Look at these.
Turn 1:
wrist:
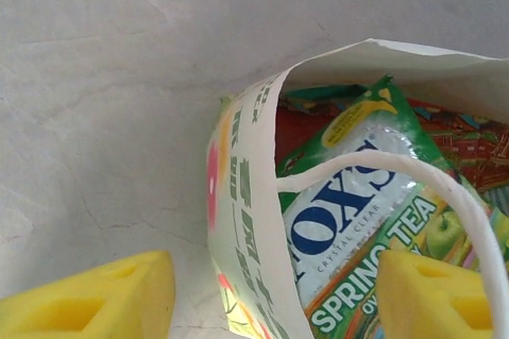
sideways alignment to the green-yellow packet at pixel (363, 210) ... 38 mm right.
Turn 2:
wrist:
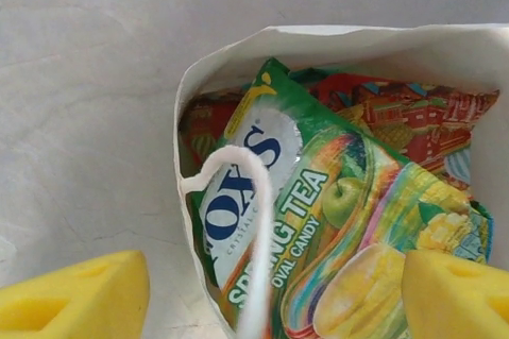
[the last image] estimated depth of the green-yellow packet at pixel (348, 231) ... 182 mm.
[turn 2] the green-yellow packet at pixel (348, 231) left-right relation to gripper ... Right.
